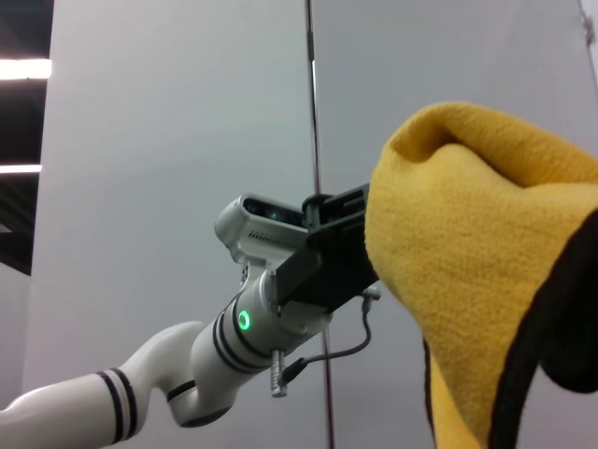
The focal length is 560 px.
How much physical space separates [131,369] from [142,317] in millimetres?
270

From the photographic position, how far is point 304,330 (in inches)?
16.09

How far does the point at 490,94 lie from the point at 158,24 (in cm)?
50.5

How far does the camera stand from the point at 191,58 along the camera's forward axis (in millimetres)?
847

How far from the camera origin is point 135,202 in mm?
797

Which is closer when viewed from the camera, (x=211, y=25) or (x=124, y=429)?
(x=124, y=429)

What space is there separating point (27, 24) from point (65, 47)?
10.423 feet

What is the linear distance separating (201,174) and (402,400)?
40.6 centimetres

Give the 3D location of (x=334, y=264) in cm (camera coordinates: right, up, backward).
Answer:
(1.8, -2.5, -36.3)

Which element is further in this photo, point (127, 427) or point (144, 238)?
point (144, 238)

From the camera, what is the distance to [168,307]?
75.5 cm

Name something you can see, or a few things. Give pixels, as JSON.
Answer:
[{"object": "towel", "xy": [466, 281]}]

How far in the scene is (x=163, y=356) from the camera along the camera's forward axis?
0.50 m

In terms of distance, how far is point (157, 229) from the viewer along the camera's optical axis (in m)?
0.79

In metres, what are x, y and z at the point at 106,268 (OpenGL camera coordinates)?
(-0.271, -0.058, -0.774)

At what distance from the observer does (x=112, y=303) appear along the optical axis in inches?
29.94

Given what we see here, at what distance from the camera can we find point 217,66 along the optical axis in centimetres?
84.2
